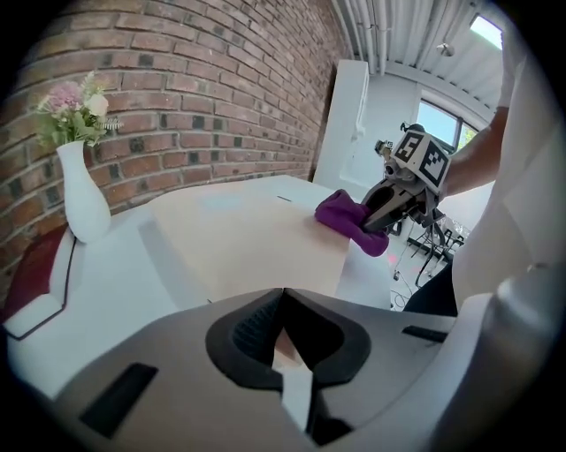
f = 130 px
The depth of pixel <198, 230> is 165 millimetres.
From the camera's viewpoint, the closer of pixel <184, 157> and pixel <313, 277> is pixel <313, 277>.
Of the pair pixel <317, 178> and pixel <260, 169>, the one farther out is pixel <317, 178>.
Pixel <191, 254> sits 139 millimetres from the camera.
The real-world distance between pixel <260, 169> and pixel <317, 178> is approximately 826 millimetres.
Straight-line distance, pixel <184, 157> to pixel <313, 277>: 506 millimetres.
